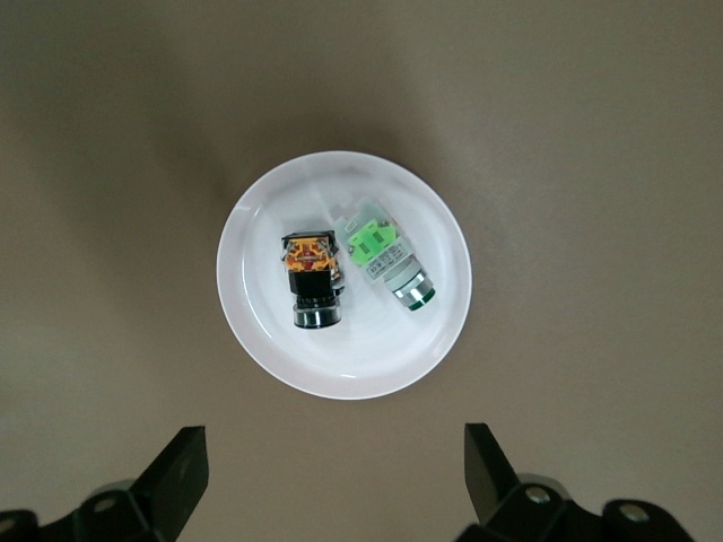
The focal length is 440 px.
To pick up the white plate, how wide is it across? 184 mm or so.
